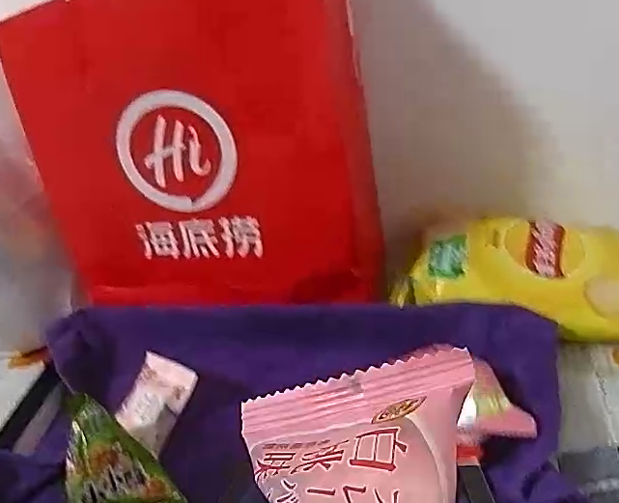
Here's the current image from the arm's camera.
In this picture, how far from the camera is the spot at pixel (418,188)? 477 millimeters
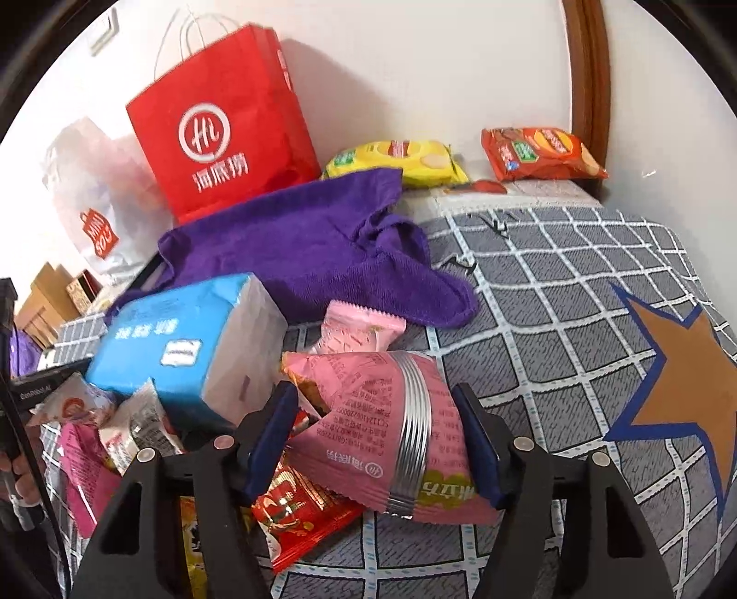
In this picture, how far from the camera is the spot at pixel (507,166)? 315 millimeters
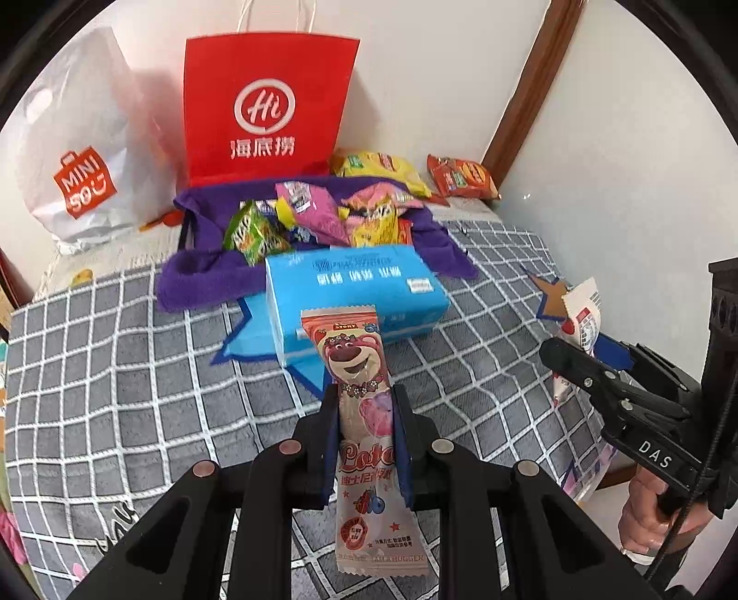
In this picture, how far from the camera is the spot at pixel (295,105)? 302 millimeters
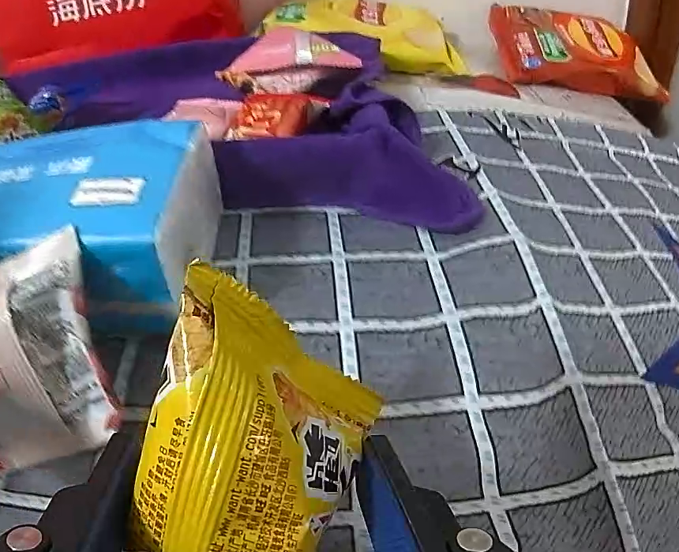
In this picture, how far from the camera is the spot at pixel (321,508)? 86 millimeters
